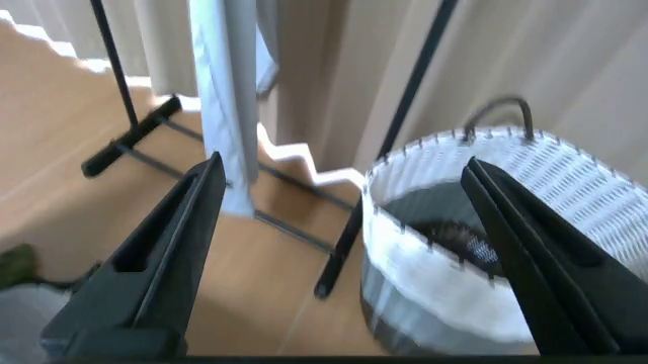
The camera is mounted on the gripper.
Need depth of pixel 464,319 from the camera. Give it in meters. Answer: Maybe 0.452 meters.
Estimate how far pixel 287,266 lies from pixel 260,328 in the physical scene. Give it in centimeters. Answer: Looks like 14.8 centimeters.
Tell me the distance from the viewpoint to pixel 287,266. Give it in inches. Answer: Pixel 287,266 sits about 31.2 inches away.
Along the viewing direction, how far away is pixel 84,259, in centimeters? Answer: Somewhere near 73.3 centimeters.
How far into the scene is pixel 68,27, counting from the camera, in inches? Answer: Pixel 68,27 sits about 38.4 inches away.
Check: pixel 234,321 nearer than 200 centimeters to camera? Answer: Yes.
